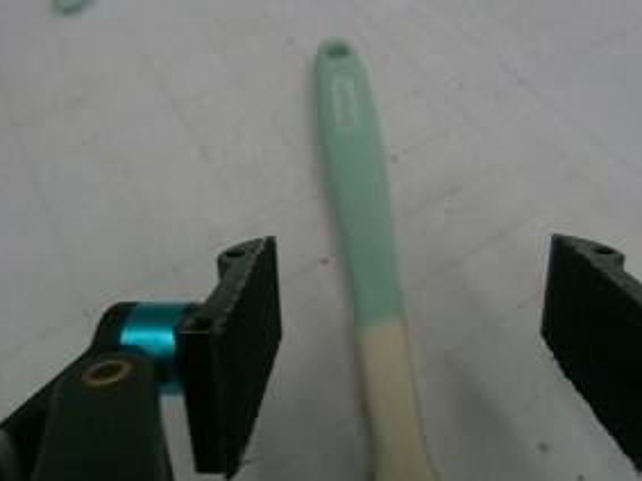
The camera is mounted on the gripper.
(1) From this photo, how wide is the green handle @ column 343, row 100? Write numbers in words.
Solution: Sixteen millimetres
